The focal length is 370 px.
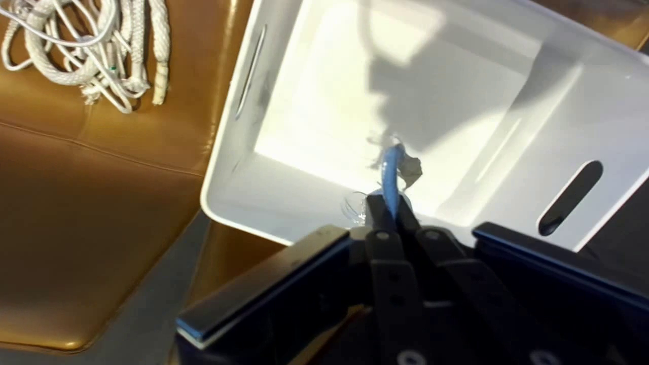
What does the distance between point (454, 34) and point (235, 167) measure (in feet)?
1.02

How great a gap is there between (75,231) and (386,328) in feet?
1.51

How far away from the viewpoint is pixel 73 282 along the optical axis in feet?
1.22

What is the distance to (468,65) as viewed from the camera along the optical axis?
45.5cm

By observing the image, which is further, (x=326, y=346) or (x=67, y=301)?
(x=67, y=301)

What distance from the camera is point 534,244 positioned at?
119mm

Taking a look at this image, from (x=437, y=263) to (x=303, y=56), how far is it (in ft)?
1.32

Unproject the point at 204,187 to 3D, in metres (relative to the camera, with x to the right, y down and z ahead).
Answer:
(-0.119, 0.005, 0.372)

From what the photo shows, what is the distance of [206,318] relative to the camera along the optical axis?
89mm

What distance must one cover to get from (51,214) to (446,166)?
503 millimetres

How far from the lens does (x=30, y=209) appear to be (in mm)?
444

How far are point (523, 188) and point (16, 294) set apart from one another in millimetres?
573

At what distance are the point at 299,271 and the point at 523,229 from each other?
43.6cm

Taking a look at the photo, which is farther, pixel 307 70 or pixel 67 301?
pixel 307 70

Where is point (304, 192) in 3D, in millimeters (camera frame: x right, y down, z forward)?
(-26, 13, 508)

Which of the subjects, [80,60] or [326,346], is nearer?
[326,346]

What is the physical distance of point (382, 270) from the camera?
10.1 centimetres

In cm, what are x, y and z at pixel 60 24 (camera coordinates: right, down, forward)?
(-33.8, -20.3, 47.8)

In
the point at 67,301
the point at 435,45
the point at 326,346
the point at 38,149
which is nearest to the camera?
the point at 326,346

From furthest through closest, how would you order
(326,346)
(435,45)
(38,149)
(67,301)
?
1. (38,149)
2. (435,45)
3. (67,301)
4. (326,346)

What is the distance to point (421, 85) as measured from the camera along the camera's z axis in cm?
46.8

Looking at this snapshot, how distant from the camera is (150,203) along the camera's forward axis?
18.87 inches

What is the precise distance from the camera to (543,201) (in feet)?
1.46
